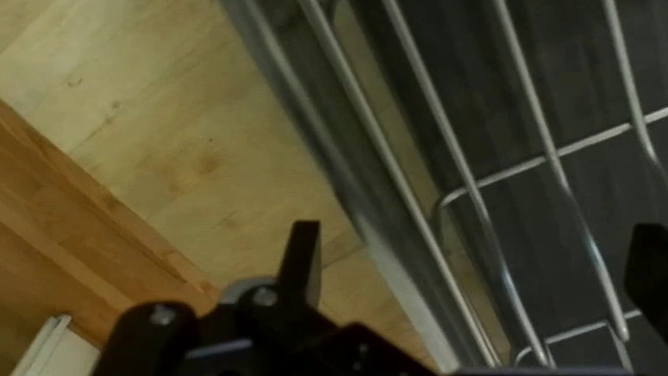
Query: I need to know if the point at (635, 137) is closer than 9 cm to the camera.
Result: no
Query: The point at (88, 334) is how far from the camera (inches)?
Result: about 64 in
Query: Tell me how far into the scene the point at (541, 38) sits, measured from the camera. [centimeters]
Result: about 19 cm
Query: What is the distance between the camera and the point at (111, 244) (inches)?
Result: about 58 in
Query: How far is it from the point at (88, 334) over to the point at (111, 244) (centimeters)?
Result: about 33 cm
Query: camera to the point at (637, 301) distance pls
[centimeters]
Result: about 15 cm
